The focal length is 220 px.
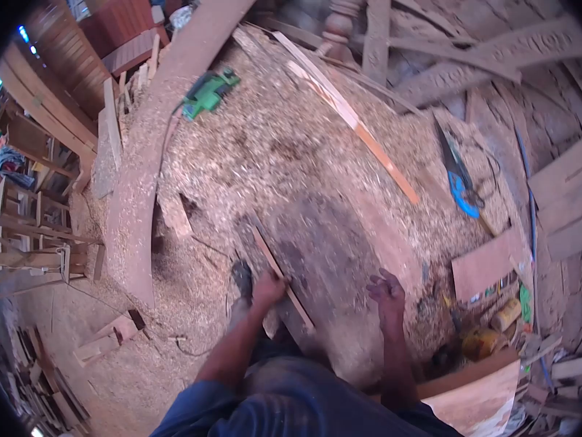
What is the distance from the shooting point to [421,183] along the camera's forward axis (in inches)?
27.51

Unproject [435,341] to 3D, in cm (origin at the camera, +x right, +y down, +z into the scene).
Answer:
(56.8, 48.6, 64.4)

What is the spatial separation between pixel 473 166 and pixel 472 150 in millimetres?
76

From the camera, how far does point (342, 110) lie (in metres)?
0.708

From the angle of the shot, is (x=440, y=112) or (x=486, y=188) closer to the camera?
(x=486, y=188)

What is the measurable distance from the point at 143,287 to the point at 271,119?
38.97 inches

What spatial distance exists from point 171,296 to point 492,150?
78.00 inches

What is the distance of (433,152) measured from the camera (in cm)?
67.9

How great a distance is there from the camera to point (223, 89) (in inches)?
28.60

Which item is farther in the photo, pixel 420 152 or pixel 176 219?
pixel 176 219

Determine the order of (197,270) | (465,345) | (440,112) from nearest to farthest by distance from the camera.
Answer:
1. (465,345)
2. (440,112)
3. (197,270)

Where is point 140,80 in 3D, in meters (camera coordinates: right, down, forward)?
(-1.010, -0.918, 1.019)

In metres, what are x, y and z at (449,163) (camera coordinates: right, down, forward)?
(0.582, -0.207, 0.656)

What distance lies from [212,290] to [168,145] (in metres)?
0.898

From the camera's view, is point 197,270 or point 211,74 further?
point 197,270

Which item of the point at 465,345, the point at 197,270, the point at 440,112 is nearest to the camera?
the point at 465,345

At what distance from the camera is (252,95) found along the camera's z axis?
781 millimetres

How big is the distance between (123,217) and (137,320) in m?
0.757

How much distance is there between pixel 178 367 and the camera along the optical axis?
46.98 inches

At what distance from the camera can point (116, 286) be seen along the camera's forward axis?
122.6 cm

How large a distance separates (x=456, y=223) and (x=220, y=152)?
2.985ft

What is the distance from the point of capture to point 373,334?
25.54 inches

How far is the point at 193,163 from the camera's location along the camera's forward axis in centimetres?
75.5
